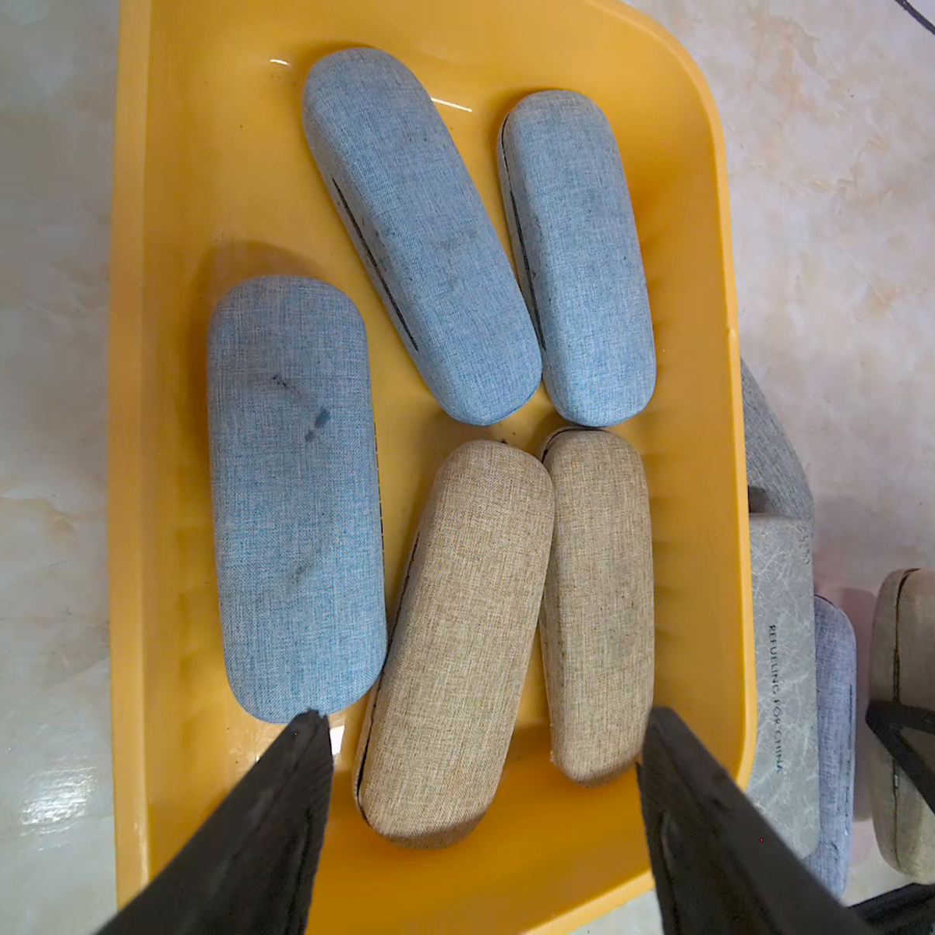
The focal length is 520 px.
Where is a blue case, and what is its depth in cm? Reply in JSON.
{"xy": [298, 531], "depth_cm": 18.9}
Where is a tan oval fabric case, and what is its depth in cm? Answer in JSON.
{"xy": [443, 706], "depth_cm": 20.7}
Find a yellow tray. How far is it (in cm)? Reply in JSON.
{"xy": [225, 216], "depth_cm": 21.8}
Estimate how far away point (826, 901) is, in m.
0.06
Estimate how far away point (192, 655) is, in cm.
19.3
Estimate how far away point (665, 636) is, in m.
0.27
